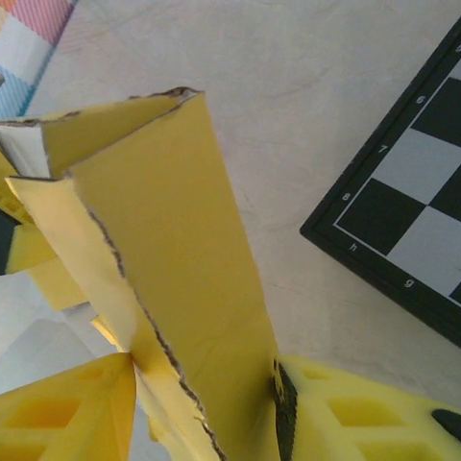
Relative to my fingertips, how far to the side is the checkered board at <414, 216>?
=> It's 5.2 inches to the right.
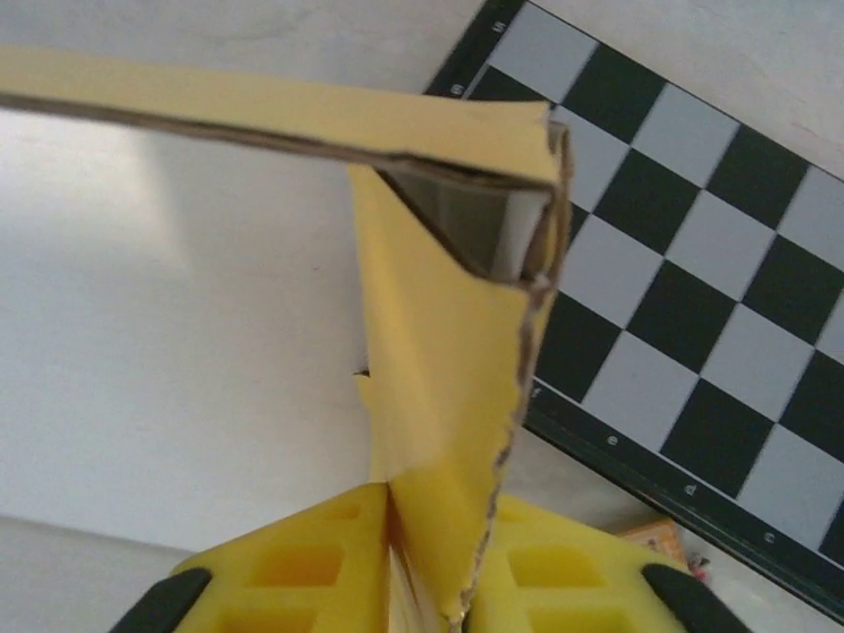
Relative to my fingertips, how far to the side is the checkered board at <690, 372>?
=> It's 4.8 inches to the right.
